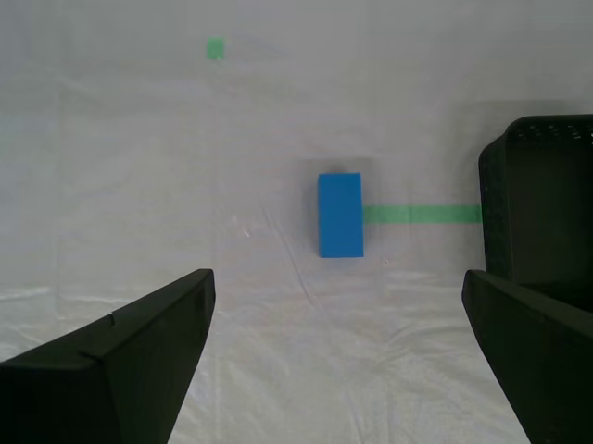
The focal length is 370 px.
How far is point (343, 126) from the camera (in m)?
0.382
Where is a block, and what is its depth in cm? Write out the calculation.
Pixel: (338, 190)
Opposite edges: (339, 174), (341, 257)
Size in the image = sqrt((341 - 339)^2 + (257 - 174)^2) = 83 px
Physical size: about 7.8 cm
Depth = focal length * physical size / size in the image = 370 * 7.8 / 83 = 34.8 cm
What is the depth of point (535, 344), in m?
0.077
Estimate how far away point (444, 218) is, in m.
0.377
